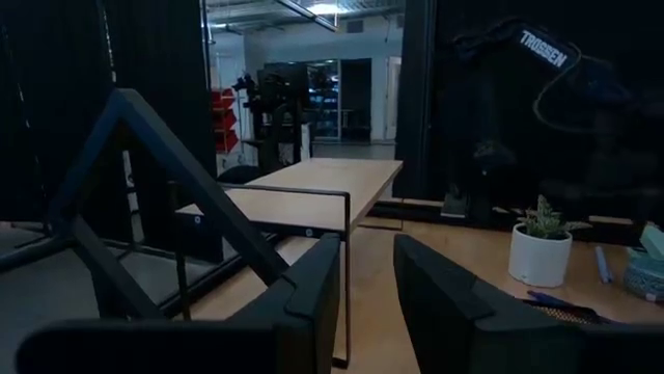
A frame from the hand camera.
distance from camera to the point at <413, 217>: 76.0cm
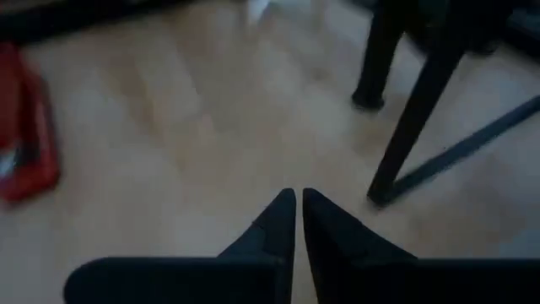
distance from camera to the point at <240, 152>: 21.8cm
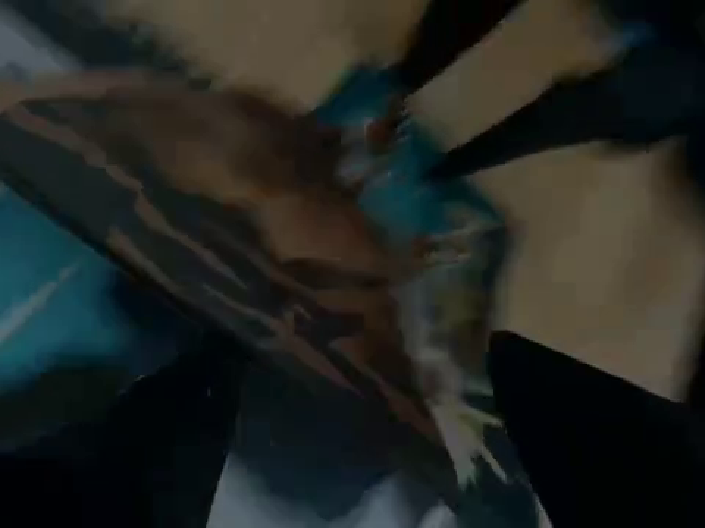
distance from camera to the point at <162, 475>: 6.2cm
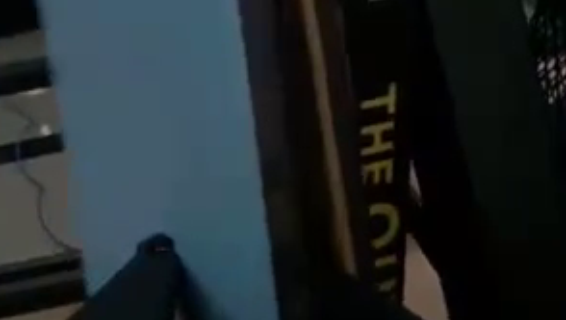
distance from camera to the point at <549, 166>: 12.2cm
